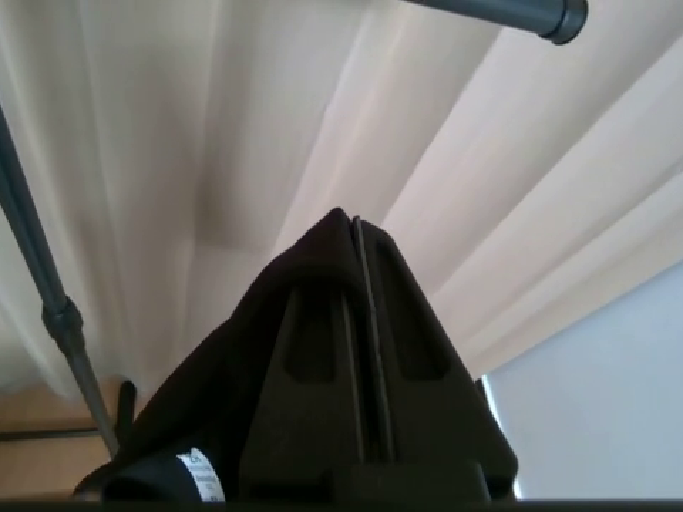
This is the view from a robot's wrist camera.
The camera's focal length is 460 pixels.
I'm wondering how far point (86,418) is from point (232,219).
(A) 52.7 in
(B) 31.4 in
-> B
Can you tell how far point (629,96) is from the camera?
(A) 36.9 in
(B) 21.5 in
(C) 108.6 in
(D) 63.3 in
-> B
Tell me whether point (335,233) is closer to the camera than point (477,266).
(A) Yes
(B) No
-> A
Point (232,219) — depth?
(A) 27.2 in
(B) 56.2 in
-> A
